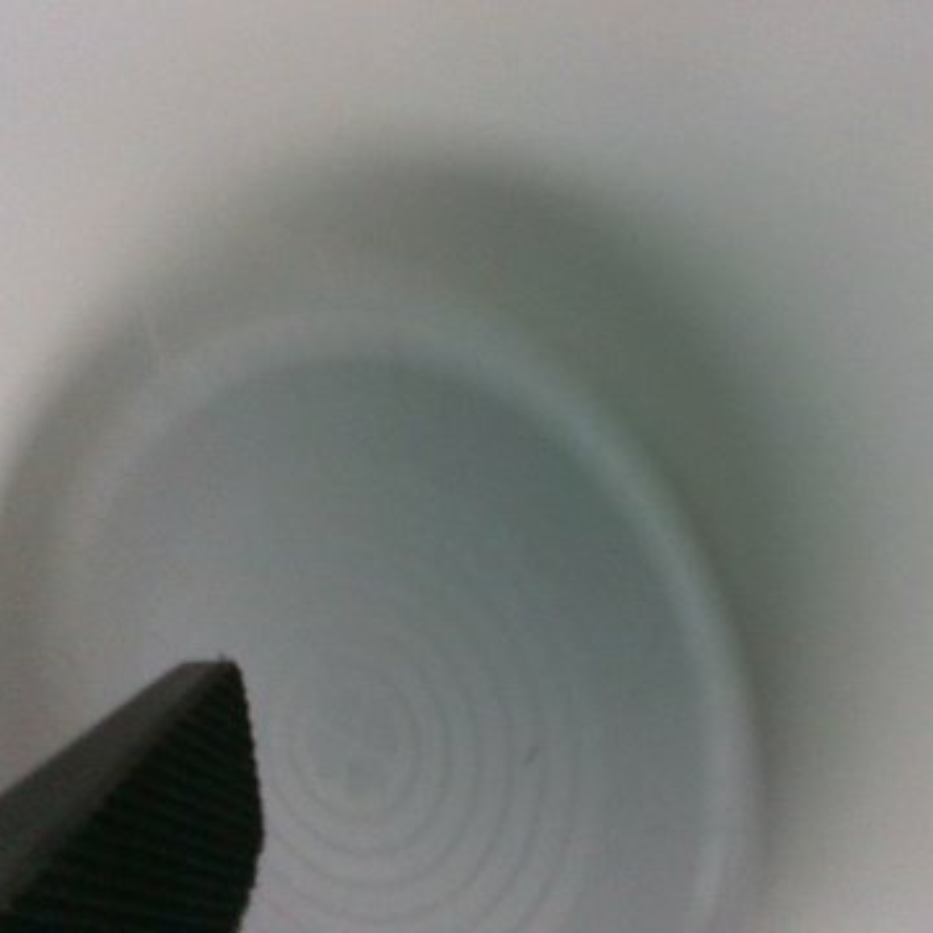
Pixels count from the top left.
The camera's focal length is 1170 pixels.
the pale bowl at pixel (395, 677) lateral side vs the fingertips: Left
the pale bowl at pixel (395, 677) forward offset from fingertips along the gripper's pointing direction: 4 inches
